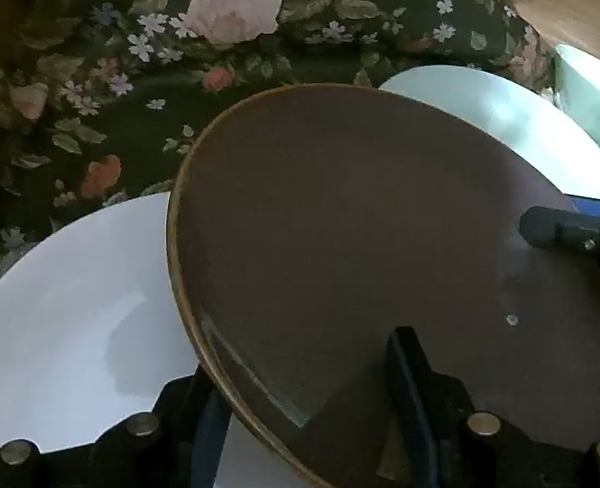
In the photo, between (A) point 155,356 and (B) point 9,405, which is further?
(A) point 155,356

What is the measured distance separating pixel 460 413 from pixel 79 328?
4.74 inches

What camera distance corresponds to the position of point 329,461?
0.316 feet

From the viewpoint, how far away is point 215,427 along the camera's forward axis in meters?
0.09

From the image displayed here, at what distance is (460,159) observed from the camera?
0.20 meters

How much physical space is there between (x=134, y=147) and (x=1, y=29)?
0.381 feet

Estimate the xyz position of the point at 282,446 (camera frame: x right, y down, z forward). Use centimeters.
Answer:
(-0.4, 4.7, 9.4)

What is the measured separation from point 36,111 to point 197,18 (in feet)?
0.30

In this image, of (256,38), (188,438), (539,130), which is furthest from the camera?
(539,130)

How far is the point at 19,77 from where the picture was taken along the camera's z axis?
17.8cm

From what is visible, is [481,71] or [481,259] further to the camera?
[481,71]

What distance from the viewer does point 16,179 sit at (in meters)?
0.16

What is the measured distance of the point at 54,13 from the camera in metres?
0.18

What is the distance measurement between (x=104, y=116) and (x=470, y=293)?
7.76 inches

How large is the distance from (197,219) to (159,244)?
1.36 inches

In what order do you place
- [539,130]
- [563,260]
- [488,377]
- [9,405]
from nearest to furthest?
[9,405]
[488,377]
[563,260]
[539,130]

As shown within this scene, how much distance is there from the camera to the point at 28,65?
0.18m

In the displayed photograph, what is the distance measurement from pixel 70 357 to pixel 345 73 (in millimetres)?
222

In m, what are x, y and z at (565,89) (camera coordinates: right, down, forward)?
(0.215, -0.125, 0.293)

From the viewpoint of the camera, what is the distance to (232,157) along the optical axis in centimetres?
14.6

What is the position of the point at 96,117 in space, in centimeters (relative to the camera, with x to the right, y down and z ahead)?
(-10.8, -6.5, 20.7)

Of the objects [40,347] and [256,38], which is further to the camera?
[256,38]

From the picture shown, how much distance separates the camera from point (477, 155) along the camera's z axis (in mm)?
205
